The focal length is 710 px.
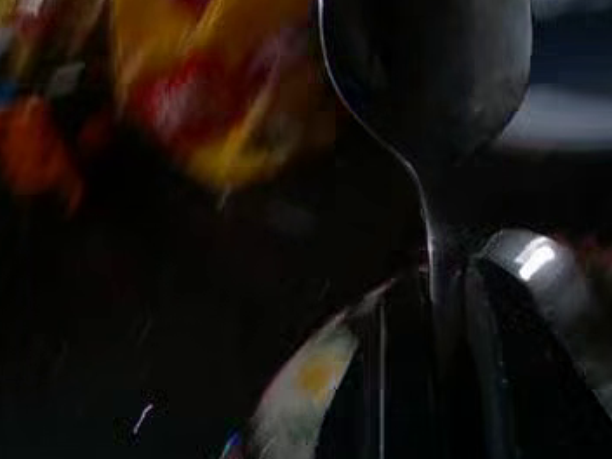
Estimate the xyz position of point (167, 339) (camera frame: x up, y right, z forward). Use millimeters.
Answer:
(-60, -74, 402)

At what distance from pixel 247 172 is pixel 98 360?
15.1 cm

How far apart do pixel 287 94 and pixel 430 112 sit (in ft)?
1.12

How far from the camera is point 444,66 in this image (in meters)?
0.12

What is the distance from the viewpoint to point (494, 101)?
0.389ft

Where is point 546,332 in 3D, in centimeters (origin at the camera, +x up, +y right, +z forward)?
(-1.3, 2.9, 8.4)

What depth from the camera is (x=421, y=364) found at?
0.08 m

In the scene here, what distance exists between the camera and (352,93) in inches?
4.70

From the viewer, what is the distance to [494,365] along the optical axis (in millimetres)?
77

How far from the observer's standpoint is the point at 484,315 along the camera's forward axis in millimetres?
86

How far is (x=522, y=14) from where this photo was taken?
120 millimetres

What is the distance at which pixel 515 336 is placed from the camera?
8.2 cm

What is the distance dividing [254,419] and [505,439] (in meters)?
0.24

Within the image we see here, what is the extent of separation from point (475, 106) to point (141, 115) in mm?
383

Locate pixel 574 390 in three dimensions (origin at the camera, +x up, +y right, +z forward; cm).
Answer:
(-1.7, 2.9, 7.4)

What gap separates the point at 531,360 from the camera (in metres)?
0.08
